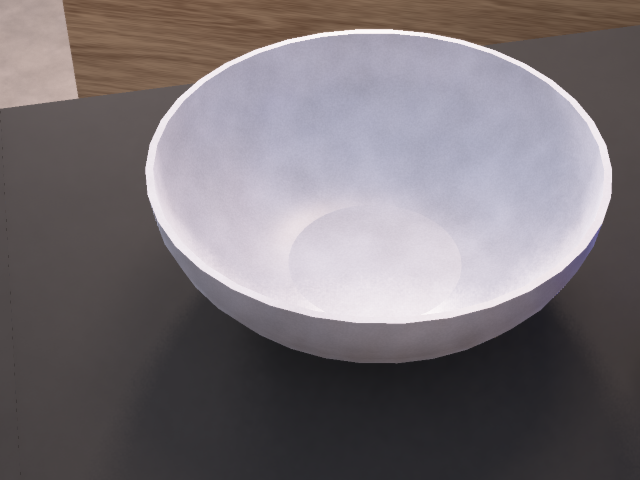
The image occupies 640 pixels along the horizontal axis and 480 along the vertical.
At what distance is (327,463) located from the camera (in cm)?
46.8

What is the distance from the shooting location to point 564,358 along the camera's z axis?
1.656 ft

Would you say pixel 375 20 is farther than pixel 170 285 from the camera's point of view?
Yes

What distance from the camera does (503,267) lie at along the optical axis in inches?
20.90

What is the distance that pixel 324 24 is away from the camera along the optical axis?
1.19 metres

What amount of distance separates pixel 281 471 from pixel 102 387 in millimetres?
80

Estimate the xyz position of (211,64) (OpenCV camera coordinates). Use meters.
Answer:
(-0.104, -0.168, 1.248)

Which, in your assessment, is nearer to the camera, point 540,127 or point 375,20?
point 540,127

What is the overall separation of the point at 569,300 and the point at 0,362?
0.747 feet

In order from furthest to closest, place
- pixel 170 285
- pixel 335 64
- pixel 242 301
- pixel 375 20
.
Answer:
pixel 375 20 > pixel 335 64 > pixel 170 285 > pixel 242 301

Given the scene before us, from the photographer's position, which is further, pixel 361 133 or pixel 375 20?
pixel 375 20

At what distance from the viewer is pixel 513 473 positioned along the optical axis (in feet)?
1.52

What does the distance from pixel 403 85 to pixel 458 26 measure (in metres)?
0.60

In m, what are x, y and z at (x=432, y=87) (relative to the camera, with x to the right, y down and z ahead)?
(0.050, -0.067, 0.574)

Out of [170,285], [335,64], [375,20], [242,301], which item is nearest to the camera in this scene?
[242,301]

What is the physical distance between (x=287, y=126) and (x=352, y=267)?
7.6 centimetres

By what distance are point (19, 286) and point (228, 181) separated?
0.10m

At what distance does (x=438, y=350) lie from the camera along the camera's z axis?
457 mm

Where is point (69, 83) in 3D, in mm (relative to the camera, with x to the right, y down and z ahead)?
(-562, -351, 2919)

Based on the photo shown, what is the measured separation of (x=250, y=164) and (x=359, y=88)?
6.1cm

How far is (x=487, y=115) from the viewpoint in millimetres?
565

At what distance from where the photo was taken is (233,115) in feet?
1.83

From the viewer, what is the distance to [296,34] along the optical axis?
3.953 ft
